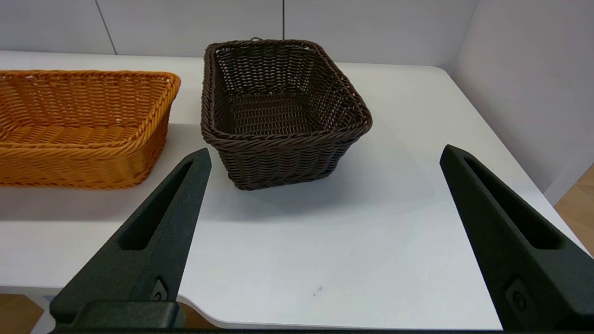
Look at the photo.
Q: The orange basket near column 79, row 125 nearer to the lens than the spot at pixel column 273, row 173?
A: nope
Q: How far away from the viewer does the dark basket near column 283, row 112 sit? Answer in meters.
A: 0.532 meters
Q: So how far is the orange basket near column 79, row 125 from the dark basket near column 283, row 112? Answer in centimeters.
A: 33.0 centimeters
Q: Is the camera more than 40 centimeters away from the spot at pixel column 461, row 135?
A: yep
